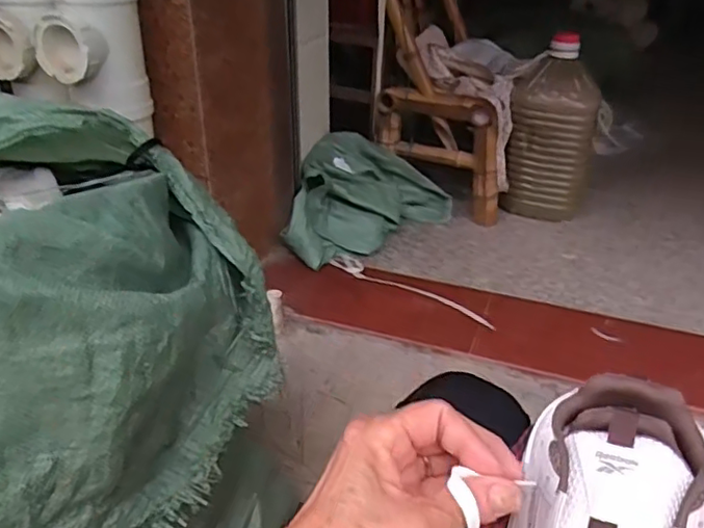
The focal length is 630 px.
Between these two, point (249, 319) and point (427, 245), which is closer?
point (249, 319)

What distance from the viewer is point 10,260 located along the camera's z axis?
1.605 ft

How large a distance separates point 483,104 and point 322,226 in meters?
0.43

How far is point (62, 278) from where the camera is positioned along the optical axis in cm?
52.0

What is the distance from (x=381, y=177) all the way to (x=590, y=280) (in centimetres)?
53.9

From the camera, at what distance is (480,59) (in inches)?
59.48

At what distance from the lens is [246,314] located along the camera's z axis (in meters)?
0.71

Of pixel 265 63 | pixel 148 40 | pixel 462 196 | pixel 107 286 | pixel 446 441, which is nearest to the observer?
pixel 446 441

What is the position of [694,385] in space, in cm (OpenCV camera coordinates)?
(55.1, 19.5, 98.5)

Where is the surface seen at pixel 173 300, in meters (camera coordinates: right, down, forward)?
(-0.158, 0.033, 0.561)

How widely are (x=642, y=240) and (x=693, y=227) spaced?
5.68 inches

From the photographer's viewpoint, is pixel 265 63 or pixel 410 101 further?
pixel 410 101

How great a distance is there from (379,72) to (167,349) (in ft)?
3.36

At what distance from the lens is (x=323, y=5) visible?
1.38m

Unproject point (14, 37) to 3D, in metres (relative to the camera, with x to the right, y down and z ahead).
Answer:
(-0.480, -0.322, 0.913)

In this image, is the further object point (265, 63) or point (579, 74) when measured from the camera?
point (579, 74)

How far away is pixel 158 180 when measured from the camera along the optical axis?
0.67m

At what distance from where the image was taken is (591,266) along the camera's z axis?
129.3cm

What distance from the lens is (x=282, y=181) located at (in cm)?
127.5

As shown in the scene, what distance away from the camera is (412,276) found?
123.9 centimetres

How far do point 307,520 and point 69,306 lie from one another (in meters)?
0.30

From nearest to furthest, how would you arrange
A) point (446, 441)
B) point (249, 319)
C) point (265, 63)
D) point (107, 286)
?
point (446, 441), point (107, 286), point (249, 319), point (265, 63)

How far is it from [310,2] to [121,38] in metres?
0.54
